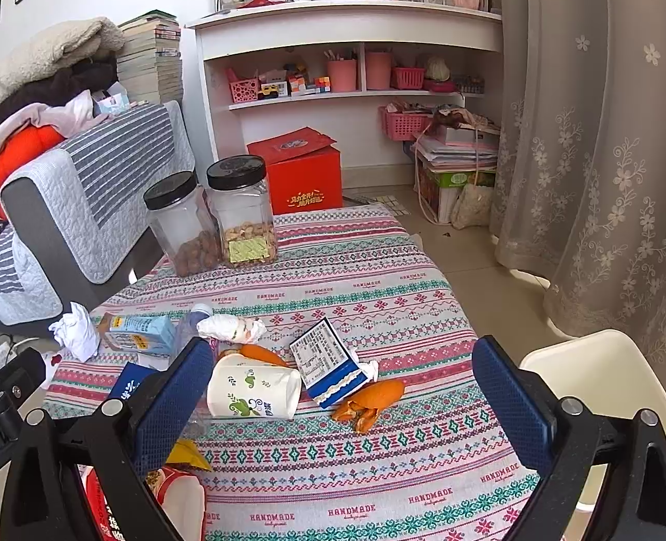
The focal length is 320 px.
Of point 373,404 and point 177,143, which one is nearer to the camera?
point 373,404

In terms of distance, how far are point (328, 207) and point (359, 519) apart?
913mm

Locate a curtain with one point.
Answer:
[629, 147]

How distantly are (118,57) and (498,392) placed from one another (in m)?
1.221

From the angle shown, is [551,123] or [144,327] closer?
[144,327]

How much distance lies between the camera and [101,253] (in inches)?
22.75

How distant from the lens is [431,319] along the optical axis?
391 millimetres

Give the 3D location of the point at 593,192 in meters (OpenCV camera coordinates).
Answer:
(0.488, -0.139, 0.438)

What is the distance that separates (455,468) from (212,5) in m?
1.410

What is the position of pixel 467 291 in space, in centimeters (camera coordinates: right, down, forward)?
(35.6, 5.9, 79.5)

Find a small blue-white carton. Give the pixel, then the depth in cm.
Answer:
[326,362], 31.4 cm

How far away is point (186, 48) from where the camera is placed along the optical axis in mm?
902

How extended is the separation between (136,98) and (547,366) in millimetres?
1246

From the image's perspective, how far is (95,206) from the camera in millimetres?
561

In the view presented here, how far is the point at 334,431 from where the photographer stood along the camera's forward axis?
287 millimetres

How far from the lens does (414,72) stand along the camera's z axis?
94.3cm

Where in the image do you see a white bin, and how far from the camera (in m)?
(598, 395), 0.341 m

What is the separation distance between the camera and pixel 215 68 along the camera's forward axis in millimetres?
774

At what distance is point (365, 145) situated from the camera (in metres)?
1.258

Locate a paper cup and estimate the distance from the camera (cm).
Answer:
(254,393), 27.7 cm

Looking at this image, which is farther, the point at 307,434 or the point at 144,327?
the point at 144,327
